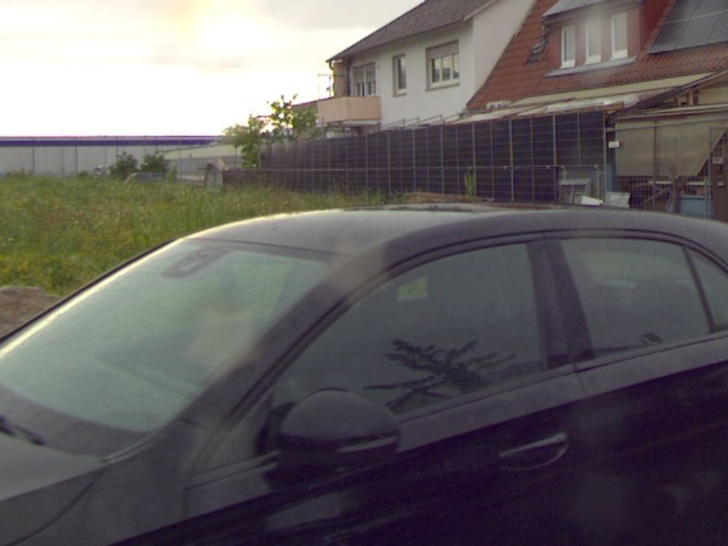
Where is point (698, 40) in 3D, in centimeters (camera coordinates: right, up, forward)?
(740, 491, 1993)

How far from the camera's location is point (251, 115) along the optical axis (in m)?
42.5

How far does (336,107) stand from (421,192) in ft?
55.2

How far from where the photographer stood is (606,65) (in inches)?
916

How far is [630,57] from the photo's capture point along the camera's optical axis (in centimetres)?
2235

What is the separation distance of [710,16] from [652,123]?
5.72 metres

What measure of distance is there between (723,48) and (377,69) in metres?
18.9

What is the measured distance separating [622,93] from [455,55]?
39.3 feet

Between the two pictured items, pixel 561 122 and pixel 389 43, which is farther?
pixel 389 43

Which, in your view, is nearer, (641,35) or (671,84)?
(671,84)

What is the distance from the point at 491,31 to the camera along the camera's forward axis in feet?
95.6

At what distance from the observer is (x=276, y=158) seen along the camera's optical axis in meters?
38.0

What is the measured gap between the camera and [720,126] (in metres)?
14.7

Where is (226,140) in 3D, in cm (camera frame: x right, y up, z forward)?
(-614, 584, 4288)

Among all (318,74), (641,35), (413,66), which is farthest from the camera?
(318,74)

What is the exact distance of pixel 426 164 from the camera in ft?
81.6

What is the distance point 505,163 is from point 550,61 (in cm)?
656

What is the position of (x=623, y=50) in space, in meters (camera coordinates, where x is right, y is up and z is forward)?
(6.56, 5.36, 22.92)

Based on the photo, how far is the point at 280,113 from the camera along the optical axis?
43406mm

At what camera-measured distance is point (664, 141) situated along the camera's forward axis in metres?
16.0

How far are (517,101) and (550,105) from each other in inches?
142

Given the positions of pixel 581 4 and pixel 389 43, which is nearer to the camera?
pixel 581 4

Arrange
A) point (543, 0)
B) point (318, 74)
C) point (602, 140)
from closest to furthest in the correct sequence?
point (602, 140) → point (543, 0) → point (318, 74)
